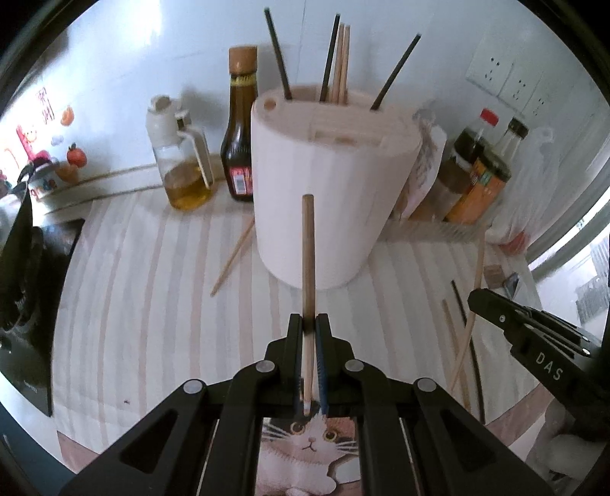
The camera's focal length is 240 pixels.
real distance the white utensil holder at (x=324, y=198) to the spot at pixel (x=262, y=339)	17.8 cm
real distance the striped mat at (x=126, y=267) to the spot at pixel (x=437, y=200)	47.4 cm
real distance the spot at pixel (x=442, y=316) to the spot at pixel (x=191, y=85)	48.7 cm
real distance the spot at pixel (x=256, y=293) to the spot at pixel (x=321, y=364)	21.3 cm
